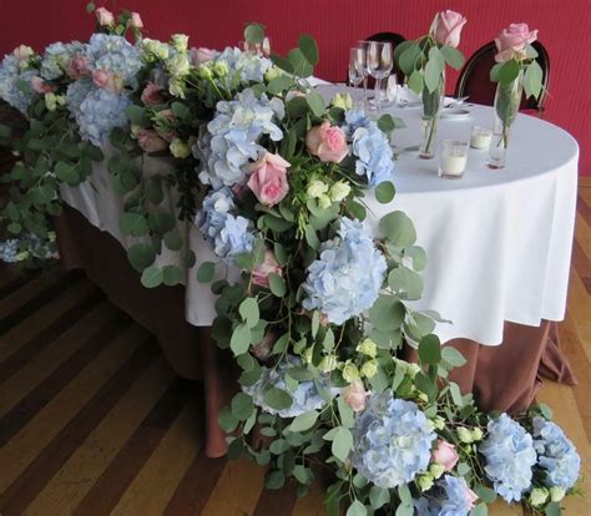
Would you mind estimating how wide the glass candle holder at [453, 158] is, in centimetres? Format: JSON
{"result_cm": 5.9}
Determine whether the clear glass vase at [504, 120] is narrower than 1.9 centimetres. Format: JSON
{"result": false}
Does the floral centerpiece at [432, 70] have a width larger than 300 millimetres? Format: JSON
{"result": false}
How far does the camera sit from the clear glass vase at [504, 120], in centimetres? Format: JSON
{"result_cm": 192.6}
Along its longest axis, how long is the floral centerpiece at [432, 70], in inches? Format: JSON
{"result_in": 11.3}
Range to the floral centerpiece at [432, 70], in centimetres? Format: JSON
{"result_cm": 167.2}
